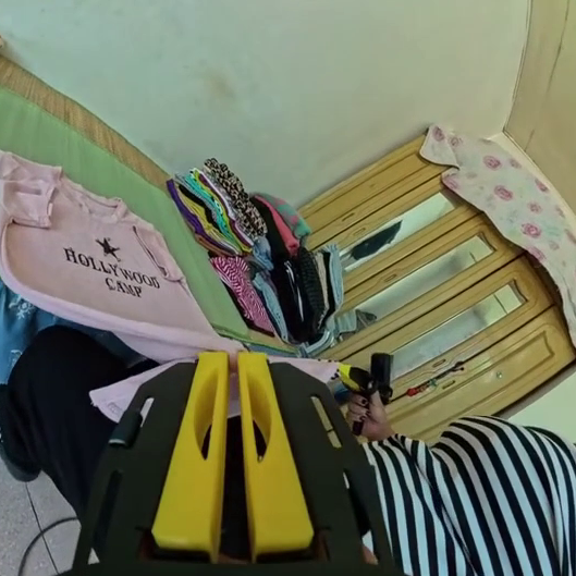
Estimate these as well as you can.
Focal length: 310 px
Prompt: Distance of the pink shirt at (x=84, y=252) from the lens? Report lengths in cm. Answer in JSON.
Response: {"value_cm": 79.9}

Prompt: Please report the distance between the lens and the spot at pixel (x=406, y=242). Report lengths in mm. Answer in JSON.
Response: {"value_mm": 3108}

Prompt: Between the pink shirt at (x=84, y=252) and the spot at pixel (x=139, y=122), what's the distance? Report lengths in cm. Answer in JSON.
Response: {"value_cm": 150.3}

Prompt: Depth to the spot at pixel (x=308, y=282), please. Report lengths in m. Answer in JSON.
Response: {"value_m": 2.595}

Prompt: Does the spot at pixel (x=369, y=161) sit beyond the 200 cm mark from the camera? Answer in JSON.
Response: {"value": true}

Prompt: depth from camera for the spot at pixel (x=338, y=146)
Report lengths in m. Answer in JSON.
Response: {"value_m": 3.057}

